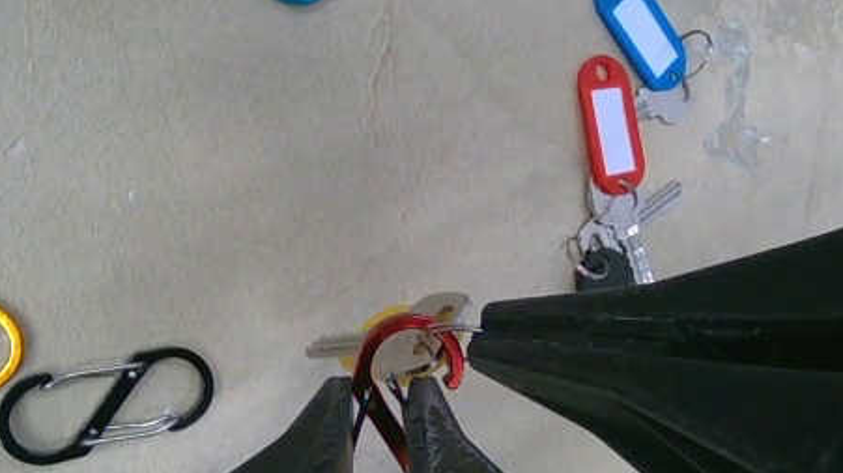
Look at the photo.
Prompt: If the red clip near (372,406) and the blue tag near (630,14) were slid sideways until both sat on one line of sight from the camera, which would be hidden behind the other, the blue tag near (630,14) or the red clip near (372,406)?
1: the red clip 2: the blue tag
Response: 2

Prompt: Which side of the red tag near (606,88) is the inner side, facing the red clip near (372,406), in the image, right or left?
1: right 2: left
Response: 2

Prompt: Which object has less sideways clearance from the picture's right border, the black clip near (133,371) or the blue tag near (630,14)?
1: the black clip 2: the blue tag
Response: 2

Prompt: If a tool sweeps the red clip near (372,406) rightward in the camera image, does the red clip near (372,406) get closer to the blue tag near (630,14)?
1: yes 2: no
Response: 1

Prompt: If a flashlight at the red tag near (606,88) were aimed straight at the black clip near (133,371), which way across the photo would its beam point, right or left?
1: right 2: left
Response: 2

